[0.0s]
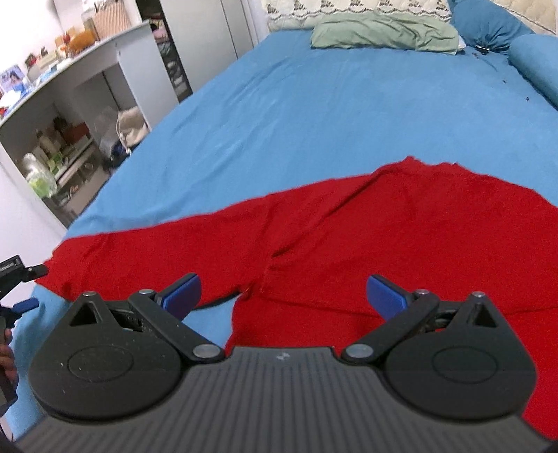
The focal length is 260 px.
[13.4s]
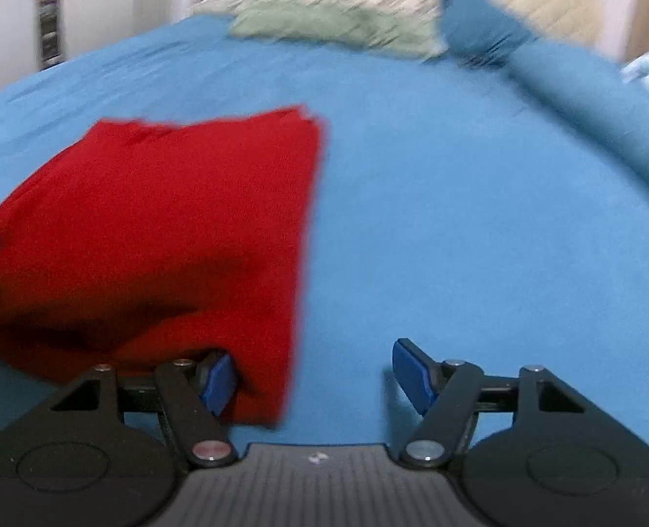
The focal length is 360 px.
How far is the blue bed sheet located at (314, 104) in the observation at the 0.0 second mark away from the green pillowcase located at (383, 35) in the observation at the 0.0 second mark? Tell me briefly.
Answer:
Approximately 60.4 cm.
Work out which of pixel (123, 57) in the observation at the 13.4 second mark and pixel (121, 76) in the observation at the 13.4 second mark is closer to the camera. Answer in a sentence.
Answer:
Pixel (121, 76) in the observation at the 13.4 second mark sits closer.
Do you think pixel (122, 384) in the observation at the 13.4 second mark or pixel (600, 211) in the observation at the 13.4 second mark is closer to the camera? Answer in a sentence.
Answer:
It looks like pixel (122, 384) in the observation at the 13.4 second mark is nearer.
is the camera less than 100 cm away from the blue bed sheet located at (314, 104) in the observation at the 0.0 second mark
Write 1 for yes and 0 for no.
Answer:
1
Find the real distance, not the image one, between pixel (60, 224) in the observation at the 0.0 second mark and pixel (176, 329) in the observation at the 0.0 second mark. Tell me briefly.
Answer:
Roughly 99.3 cm.
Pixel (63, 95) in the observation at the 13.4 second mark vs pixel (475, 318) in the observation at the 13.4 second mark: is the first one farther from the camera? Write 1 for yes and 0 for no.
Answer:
1
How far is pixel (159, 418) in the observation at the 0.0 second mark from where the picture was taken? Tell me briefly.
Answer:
Looks like 3.5 cm.
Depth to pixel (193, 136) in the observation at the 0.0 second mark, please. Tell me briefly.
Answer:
Estimated at 49.9 cm.
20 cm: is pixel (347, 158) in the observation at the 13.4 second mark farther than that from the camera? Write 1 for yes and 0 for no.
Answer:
1
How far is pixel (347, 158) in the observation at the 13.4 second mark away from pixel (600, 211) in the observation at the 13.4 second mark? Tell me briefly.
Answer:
Just about 36.0 cm.
